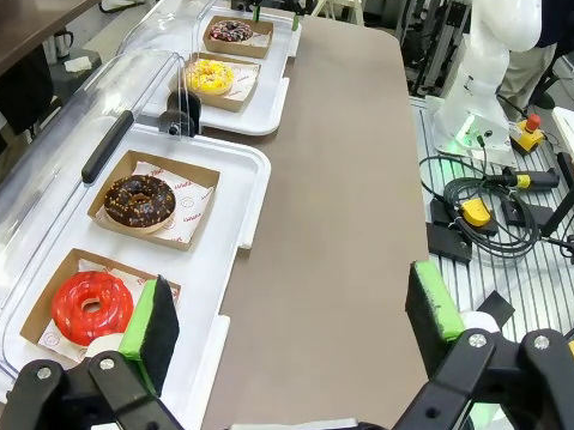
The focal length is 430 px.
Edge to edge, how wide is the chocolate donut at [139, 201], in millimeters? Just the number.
92
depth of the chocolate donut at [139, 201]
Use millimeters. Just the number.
541
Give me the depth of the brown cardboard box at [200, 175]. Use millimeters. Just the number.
600
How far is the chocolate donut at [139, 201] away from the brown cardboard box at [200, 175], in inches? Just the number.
3.9
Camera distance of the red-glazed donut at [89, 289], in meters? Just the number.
0.434
